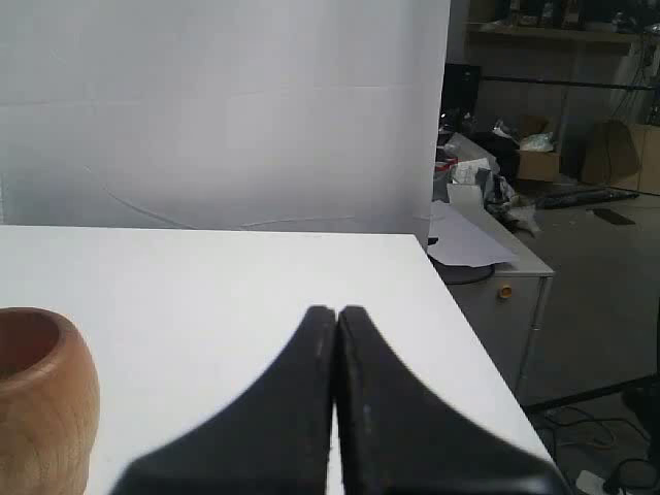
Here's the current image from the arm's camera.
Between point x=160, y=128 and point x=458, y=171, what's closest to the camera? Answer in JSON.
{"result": "point x=160, y=128"}

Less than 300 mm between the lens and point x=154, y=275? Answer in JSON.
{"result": false}

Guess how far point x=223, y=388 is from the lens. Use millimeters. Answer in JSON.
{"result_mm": 425}

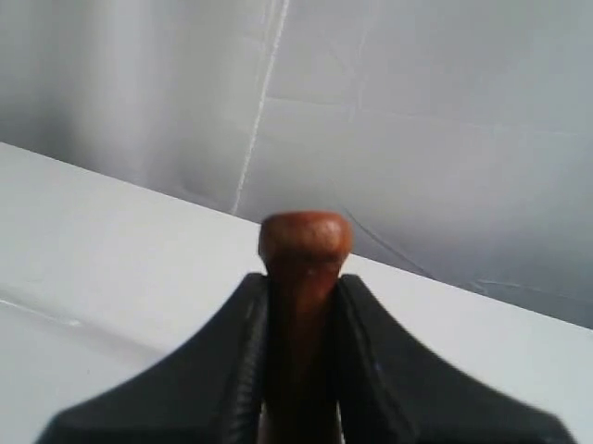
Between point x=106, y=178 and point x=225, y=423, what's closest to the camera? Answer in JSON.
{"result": "point x=225, y=423"}

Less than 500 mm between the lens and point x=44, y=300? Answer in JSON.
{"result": true}

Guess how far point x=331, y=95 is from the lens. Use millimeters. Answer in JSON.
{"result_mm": 591}

